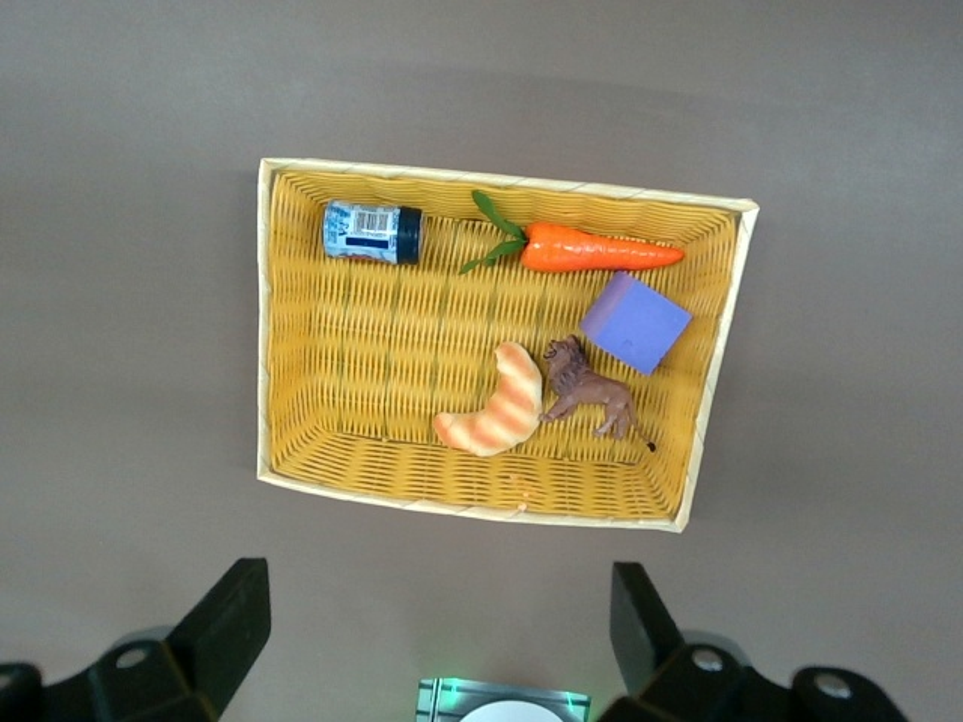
Prompt: The purple block near [634, 322] sits toward which compass direction, west or east, if this photo was taken with the camera level and looking south?
Response: West

Prompt: The purple block near [634, 322] sits toward which compass direction, west or east, if this photo was taken with the camera level and looking south?
Response: West

